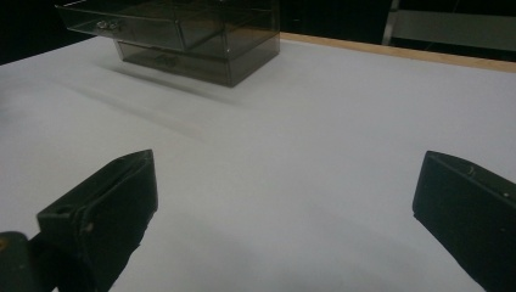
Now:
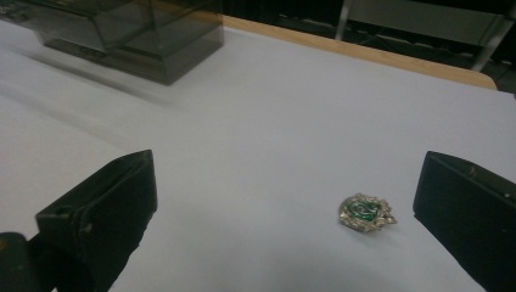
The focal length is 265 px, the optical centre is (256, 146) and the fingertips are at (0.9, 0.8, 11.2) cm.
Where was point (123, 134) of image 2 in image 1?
[193, 127]
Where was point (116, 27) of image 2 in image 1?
[194, 30]
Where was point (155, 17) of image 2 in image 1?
[225, 23]
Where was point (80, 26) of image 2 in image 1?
[166, 30]
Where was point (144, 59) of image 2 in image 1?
[211, 63]
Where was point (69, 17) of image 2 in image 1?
[158, 23]
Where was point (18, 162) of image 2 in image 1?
[107, 149]
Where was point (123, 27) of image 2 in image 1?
[200, 31]
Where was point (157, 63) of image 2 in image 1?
[222, 67]
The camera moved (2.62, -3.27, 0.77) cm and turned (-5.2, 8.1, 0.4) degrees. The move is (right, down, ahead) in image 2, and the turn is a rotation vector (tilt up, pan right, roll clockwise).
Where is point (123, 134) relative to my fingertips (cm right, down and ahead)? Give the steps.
Same point in image 1: (193, 127)
Lens distortion: small
With the camera's turn undone = (193, 127) rotated by (5.2, -8.1, -0.4) degrees = (151, 102)
Shift in y = 102 − 134 = -32 px
Pixels from centre = 102 − 146 = -44 px
Depth = (focal length × move down − pixels from centre × move ahead) / shift = (265 × (-3.27) − (-44) × 0.77) / (-32) = (-866.55 − (-33.88)) / (-32) = -832.67 / (-32) = 26.0 cm
Right of the camera ≈ -13.2 cm
Down from the camera ≈ -1.2 cm
Offset = (right, down, depth) − fingertips = (-13.2, -1.2, 26.0) − (0.9, 0.8, 11.2) = (-14.1, -2.0, 14.8) cm
Between the fingers? no
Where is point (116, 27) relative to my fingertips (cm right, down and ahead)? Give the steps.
Same point in image 1: (194, 30)
Lens distortion: small
With the camera's turn undone = (194, 30) rotated by (5.2, -8.1, -0.4) degrees = (148, -6)
Shift in y = -6 − 27 = -33 px
Pixels from centre = -6 − 146 = -152 px
Depth = (focal length × move down − pixels from centre × move ahead) / shift = (265 × (-3.27) − (-152) × 0.77) / (-33) = (-866.55 − (-117.04)) / (-33) = -749.51 / (-33) = 22.7 cm
Right of the camera ≈ -12.2 cm
Down from the camera ≈ -10.3 cm
Offset = (right, down, depth) − fingertips = (-12.2, -10.3, 22.7) − (0.9, 0.8, 11.2) = (-13.1, -11.1, 11.5) cm
Between the fingers? no
